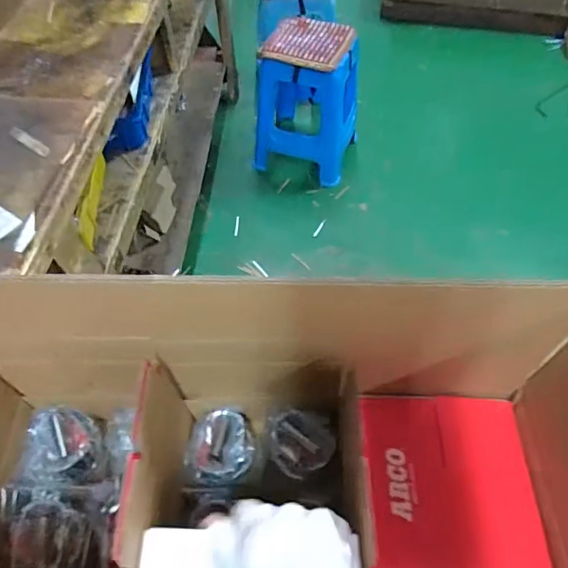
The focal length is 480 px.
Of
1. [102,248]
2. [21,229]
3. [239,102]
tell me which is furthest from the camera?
[239,102]

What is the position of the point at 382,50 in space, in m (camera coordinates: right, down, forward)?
(0.487, -1.151, 2.350)

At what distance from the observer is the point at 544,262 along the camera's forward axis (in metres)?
1.68

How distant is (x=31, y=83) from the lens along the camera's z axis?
83.1 centimetres

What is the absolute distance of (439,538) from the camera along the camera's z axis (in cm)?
44.4

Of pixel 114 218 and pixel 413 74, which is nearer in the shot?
pixel 114 218

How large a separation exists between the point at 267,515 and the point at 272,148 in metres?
1.52

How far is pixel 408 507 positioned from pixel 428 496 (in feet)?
0.07

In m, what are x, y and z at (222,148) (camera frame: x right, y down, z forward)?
(-0.249, -0.546, 1.918)

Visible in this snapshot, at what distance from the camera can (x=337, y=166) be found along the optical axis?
1775 millimetres

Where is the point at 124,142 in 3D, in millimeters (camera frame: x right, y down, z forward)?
(-352, -313, 1056)

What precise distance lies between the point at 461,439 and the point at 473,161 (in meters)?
1.71

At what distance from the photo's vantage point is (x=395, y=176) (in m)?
1.85

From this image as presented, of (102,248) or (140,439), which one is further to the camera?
(102,248)

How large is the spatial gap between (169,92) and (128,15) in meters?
0.21

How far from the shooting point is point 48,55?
922 mm

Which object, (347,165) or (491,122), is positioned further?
(491,122)

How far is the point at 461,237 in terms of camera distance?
1796 millimetres

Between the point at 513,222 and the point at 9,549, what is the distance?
1756 millimetres

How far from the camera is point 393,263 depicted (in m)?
1.78

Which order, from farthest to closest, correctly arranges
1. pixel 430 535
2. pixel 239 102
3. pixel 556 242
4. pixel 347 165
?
1. pixel 239 102
2. pixel 347 165
3. pixel 556 242
4. pixel 430 535

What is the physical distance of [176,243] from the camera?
4.608 feet

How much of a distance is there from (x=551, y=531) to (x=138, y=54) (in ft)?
3.33
